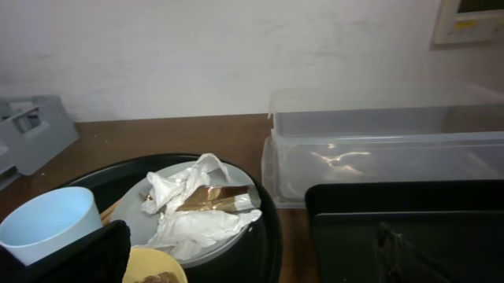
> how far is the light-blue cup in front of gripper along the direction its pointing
13.7cm
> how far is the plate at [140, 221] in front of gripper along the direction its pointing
18.9cm
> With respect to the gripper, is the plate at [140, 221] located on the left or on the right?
left
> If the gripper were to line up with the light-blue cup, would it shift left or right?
left
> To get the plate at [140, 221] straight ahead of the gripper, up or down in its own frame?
down
